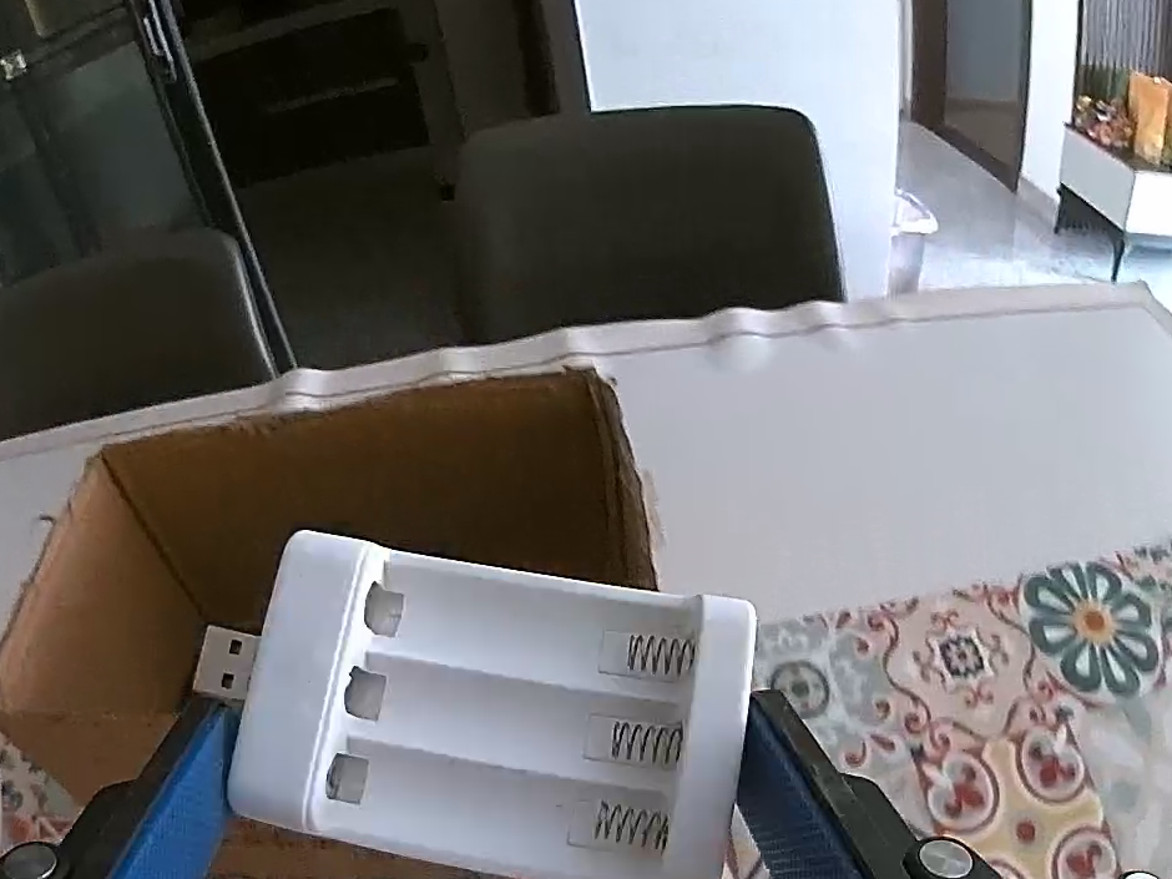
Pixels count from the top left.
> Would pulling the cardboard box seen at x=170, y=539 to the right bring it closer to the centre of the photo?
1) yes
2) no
1
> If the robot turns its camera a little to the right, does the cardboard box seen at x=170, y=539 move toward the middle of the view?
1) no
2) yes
1
